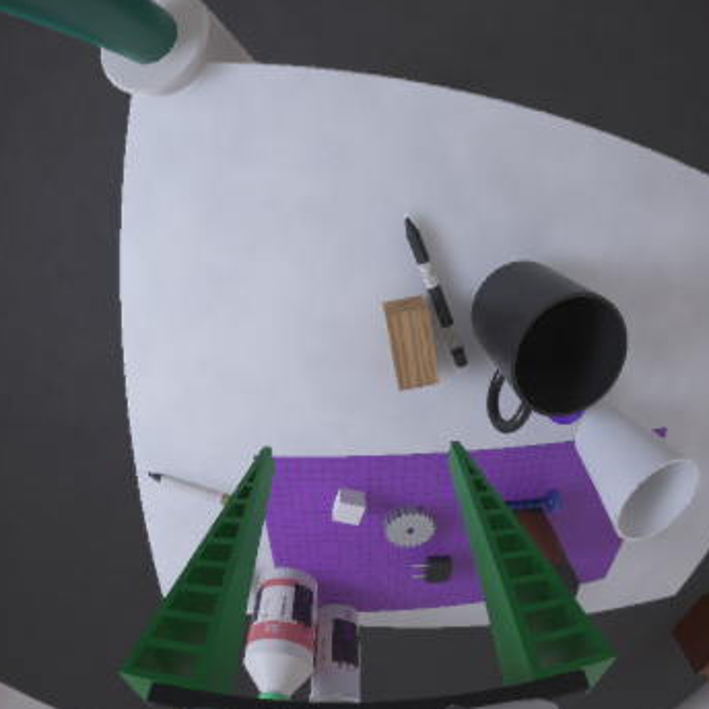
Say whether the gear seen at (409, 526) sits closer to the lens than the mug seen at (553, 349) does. no
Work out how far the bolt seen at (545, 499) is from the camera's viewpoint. 406 millimetres
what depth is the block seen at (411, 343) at 316 millimetres
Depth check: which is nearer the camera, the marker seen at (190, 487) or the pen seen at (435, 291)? the pen
